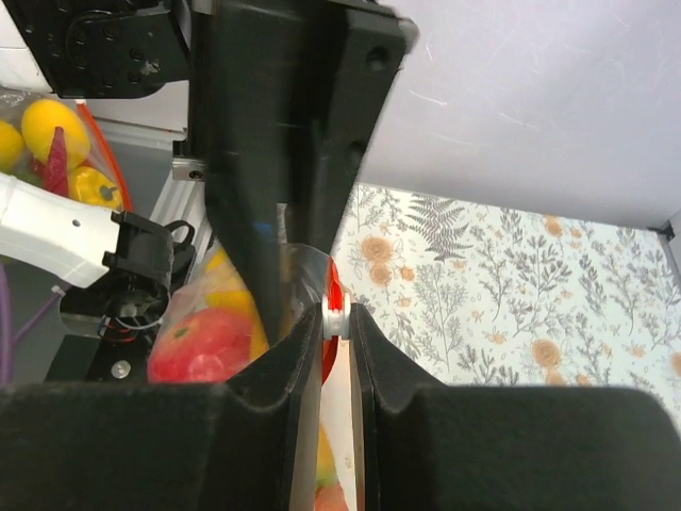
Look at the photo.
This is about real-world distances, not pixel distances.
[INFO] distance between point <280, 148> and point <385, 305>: 0.428 metres.
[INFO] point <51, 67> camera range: 0.204 metres.
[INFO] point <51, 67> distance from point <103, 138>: 0.447 metres.
